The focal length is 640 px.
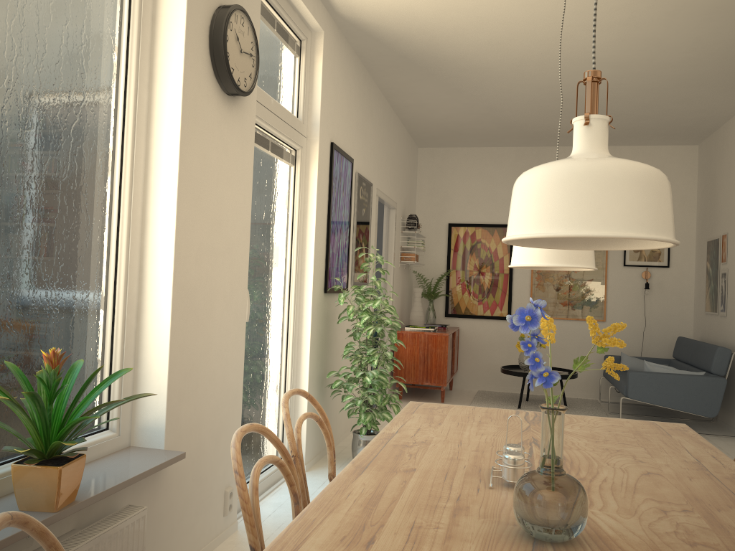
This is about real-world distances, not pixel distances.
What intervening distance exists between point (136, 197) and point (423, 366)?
14.8ft

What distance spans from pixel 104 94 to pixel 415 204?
575cm

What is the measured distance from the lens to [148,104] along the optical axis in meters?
2.39

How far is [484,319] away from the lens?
757 centimetres

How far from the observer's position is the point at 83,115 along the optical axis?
6.87ft

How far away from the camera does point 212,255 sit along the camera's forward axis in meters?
2.63

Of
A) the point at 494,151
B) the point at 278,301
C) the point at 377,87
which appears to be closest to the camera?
the point at 278,301

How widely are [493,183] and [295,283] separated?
14.2 feet

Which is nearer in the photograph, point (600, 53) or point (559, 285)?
point (600, 53)

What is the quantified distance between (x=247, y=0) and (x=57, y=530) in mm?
2266

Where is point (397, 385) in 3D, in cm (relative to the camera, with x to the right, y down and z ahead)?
(30, 117, 650)

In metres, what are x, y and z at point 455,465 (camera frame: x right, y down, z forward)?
(0.20, 0.44, 1.44)

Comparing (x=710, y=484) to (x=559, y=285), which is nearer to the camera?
(x=710, y=484)

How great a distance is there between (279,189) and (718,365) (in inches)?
164

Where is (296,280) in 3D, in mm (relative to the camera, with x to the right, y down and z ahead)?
(-434, 62, 3905)

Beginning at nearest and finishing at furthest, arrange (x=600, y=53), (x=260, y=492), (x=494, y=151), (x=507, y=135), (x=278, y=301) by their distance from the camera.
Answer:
(x=260, y=492), (x=278, y=301), (x=600, y=53), (x=507, y=135), (x=494, y=151)

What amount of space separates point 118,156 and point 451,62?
324cm

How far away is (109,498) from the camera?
6.60ft

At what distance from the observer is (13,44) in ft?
5.88

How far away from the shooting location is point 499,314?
752cm

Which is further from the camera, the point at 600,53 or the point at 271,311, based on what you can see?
the point at 600,53

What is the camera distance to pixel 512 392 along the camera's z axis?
24.5ft

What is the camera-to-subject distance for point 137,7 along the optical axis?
91.3 inches
